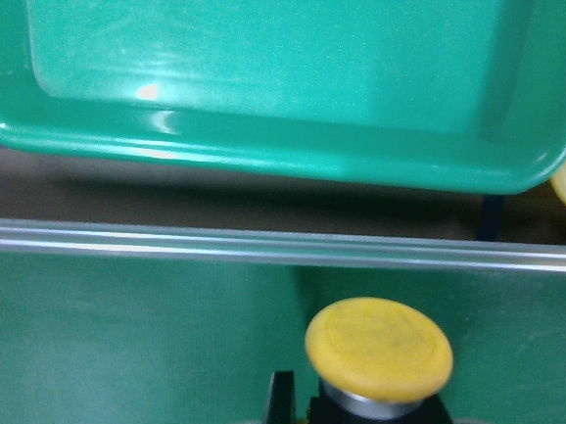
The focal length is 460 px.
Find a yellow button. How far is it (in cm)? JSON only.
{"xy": [377, 350], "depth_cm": 12.5}
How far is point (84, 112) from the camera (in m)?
0.20
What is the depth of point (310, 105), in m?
0.20
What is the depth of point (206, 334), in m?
0.17
